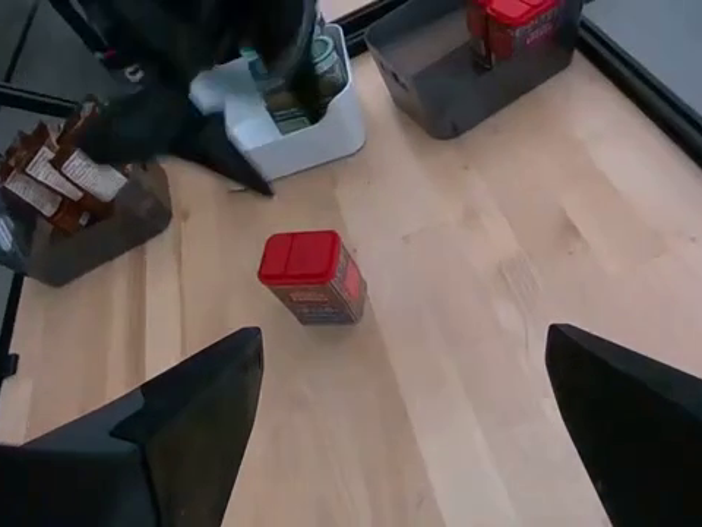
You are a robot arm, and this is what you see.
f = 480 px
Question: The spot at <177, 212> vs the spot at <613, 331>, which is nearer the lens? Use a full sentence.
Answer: Between the spot at <177, 212> and the spot at <613, 331>, the one more in the foreground is the spot at <613, 331>.

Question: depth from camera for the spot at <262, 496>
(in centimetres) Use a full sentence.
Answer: In camera coordinates, the spot at <262, 496> has a depth of 36.3 cm.

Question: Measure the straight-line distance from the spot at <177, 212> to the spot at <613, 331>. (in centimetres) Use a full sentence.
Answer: Going straight from the spot at <177, 212> to the spot at <613, 331> covers 48.1 cm.

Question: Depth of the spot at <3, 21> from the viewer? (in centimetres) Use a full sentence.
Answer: The depth of the spot at <3, 21> is 348.4 cm.

